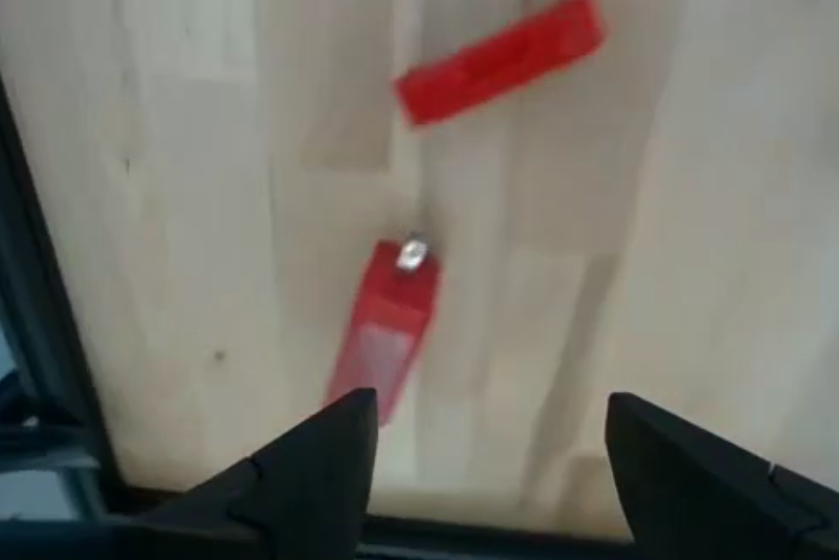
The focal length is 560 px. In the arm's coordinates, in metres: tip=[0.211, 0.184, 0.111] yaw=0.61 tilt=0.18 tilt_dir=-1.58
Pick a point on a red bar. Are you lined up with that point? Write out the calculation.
Red bar: at (501, 61)
Spot straight below the gripper: (499, 214)
Error right in the image ~ -0.002 m
Error up in the image ~ 0.057 m
Image right, in the arm's axes = (cos(yaw), sin(yaw)) = (cos(0.61), sin(0.61)) = (0.820, 0.573)
Image up, in the arm's axes = (-sin(yaw), cos(yaw)) = (-0.573, 0.820)
Move = error right * image right + error up * image up = -0.002 * (0.820, 0.573) + 0.057 * (-0.573, 0.820) = (-0.034, 0.046) m
Goal = tip + move = (0.211, 0.184) + (-0.034, 0.046) = (0.177, 0.230) m
Distance to move = sqrt((-0.034)**2 + 0.046**2) = 0.057 m
Lined up (within 0.02 m)? 0.057 >= 0.02, so no
